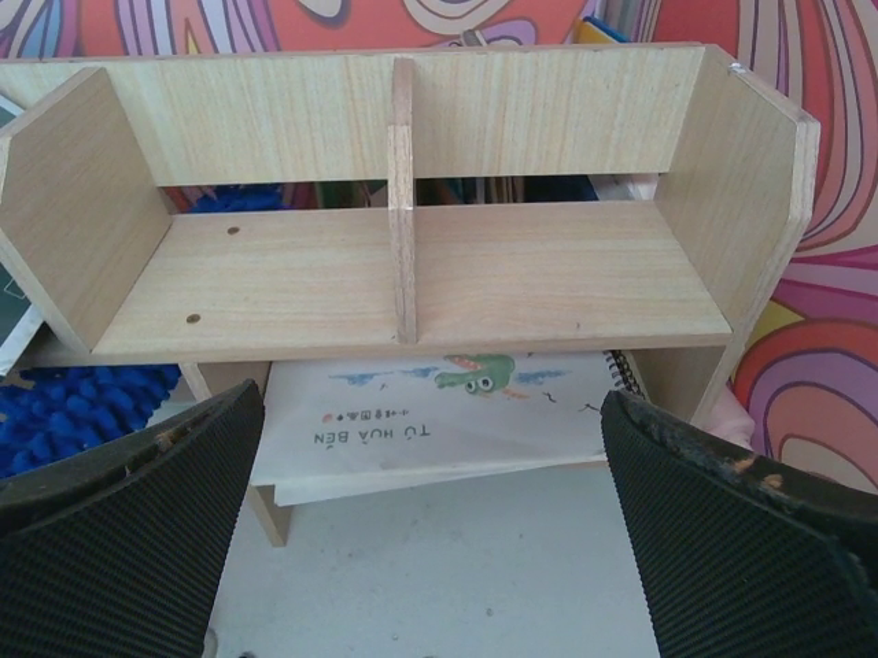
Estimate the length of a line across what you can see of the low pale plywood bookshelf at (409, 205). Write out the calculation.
True size ≈ 18.2 cm
Edges: (409, 52), (409, 354)
Size in the image = 354 - 52 = 302 px
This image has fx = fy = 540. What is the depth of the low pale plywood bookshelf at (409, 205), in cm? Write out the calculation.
Distance from the camera = focal length * true size / size in the image = 540 * 18.2 / 302 = 32.5 cm
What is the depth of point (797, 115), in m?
0.25
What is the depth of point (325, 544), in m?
0.48
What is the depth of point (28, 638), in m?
0.07
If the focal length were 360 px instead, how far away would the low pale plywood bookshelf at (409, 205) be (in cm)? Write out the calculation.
Distance from the camera = focal length * true size / size in the image = 360 * 18.2 / 302 = 21.7 cm
